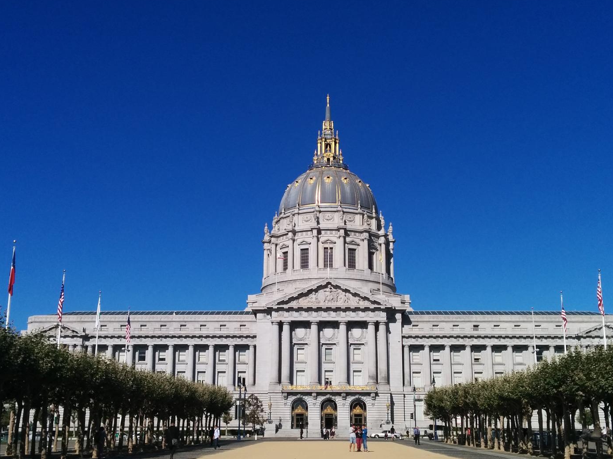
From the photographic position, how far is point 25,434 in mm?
44337

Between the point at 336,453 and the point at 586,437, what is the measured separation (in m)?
20.1

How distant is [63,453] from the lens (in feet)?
155

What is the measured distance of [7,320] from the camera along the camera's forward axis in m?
47.5

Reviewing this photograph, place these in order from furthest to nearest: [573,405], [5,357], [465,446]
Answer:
[465,446] → [573,405] → [5,357]

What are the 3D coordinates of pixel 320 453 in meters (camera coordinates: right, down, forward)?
(1.17, 18.61, 60.91)

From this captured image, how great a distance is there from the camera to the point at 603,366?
148 ft

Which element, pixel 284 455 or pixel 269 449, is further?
pixel 269 449

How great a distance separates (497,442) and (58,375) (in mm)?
43339

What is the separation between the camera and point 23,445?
41968mm

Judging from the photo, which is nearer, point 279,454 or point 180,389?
point 279,454

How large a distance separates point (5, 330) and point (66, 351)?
1016 centimetres

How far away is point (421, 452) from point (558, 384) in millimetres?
16273

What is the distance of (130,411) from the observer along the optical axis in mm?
61471

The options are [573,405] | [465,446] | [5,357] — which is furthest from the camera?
[465,446]

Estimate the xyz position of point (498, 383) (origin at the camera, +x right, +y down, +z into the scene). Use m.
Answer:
(17.27, 13.84, 66.16)

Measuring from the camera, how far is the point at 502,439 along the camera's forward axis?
240 ft

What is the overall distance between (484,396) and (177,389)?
2918 cm

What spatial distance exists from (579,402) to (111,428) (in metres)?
38.4

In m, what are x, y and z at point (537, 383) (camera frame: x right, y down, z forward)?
(17.00, 11.31, 54.13)

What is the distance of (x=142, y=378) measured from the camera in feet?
202

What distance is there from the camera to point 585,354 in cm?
5209

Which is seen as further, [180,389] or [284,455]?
[180,389]
